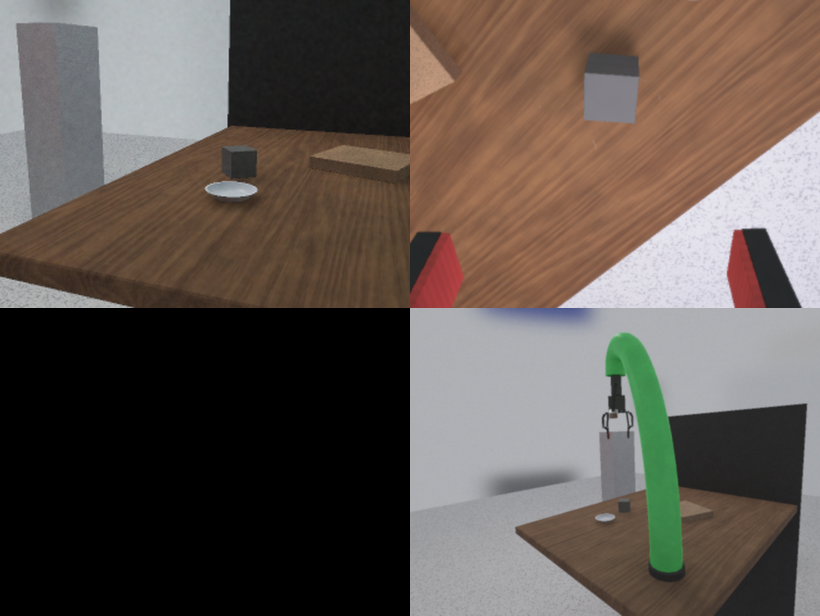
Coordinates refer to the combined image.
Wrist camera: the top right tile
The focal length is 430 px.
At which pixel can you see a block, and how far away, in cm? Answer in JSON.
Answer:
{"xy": [610, 87], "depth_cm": 38.9}

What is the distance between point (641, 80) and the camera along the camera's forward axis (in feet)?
1.43

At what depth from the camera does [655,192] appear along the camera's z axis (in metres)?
0.52

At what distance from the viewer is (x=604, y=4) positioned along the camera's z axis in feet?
1.29

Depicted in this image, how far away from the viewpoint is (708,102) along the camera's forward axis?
1.469 feet

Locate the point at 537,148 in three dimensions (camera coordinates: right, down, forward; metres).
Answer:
(-0.087, -0.007, 0.490)

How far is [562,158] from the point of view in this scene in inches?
19.55

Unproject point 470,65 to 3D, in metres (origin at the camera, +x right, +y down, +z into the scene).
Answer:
(-0.144, -0.089, 0.436)

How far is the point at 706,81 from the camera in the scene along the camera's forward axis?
1.425ft

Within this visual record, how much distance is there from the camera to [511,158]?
0.50 m

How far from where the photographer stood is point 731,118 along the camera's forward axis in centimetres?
45.8
